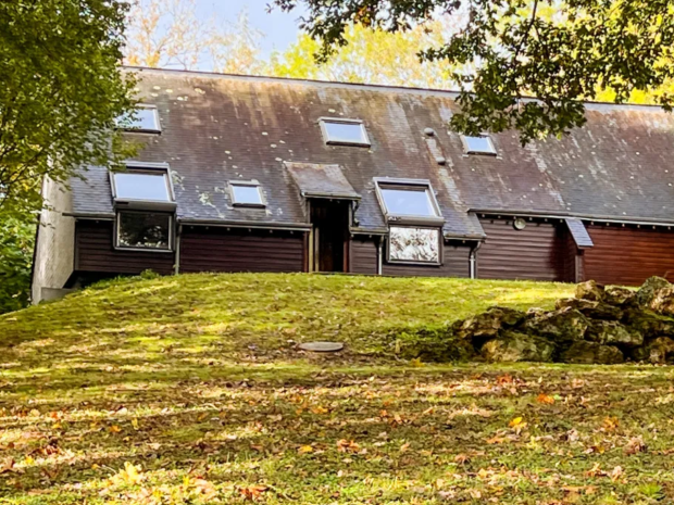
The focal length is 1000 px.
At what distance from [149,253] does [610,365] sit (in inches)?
632

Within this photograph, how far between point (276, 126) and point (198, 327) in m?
14.3

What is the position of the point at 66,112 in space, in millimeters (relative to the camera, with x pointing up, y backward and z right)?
(3096, -22618, -5911)

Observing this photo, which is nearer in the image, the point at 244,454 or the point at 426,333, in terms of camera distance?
the point at 244,454

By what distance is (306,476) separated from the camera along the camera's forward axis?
21.5 feet

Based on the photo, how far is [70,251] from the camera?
1076 inches

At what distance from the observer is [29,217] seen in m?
29.4

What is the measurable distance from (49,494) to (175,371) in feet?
21.0

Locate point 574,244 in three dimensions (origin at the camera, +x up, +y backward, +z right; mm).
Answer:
(215, -28636, 6878)

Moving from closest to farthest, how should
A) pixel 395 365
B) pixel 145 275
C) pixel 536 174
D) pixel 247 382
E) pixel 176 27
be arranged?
pixel 247 382, pixel 395 365, pixel 145 275, pixel 536 174, pixel 176 27

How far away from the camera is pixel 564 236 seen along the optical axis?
29.2 m

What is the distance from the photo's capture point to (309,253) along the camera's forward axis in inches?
1096

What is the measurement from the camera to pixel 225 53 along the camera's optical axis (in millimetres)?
42985

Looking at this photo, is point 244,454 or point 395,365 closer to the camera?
point 244,454

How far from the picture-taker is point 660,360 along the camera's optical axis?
14.0 m

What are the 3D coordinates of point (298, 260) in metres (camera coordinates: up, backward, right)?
(-0.20, -27.96, -1.04)

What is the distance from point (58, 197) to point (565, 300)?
749 inches

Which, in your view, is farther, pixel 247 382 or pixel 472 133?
pixel 472 133

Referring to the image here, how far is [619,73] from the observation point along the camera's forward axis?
14.2 m

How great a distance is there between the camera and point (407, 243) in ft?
91.9

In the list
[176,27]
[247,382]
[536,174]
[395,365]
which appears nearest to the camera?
[247,382]

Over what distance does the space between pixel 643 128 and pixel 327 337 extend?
2098 cm

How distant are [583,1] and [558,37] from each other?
60cm
